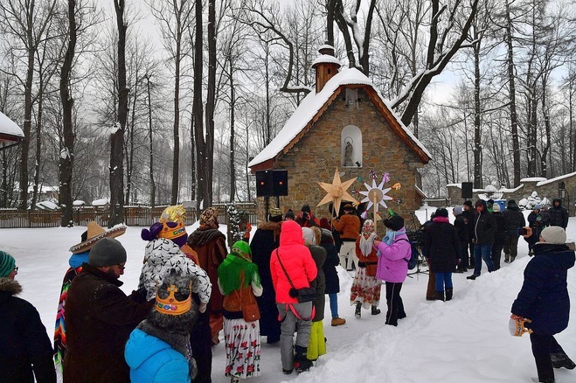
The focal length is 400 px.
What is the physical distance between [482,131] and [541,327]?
159ft

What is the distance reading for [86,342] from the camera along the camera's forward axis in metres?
2.70

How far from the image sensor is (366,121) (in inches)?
560

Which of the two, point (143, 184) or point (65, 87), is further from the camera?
point (143, 184)

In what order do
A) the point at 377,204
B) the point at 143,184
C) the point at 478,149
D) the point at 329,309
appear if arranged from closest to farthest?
the point at 329,309, the point at 377,204, the point at 478,149, the point at 143,184

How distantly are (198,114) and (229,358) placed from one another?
994 cm

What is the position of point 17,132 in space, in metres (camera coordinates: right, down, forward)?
(-6.99, -1.52, 10.33)

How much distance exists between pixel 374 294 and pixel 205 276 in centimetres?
442

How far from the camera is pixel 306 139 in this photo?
1367 cm

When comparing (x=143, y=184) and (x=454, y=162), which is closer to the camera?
(x=143, y=184)

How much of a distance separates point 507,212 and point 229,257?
894cm

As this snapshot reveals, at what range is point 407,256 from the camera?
19.7 feet

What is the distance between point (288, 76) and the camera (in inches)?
801

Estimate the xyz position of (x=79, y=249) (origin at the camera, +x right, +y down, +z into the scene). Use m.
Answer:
(-1.87, 0.52, 3.60)

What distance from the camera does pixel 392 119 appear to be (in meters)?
14.1

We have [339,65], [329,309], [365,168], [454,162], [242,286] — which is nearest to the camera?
[242,286]

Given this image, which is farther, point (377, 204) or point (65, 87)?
point (65, 87)

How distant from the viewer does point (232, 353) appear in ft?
13.8

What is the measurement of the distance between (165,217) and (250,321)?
1.45 m

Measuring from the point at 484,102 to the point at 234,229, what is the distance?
25735mm

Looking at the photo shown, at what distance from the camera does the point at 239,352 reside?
4.17 m

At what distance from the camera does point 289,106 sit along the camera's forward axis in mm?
38477

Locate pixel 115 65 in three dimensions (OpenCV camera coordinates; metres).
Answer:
(-11.89, -8.71, 27.80)
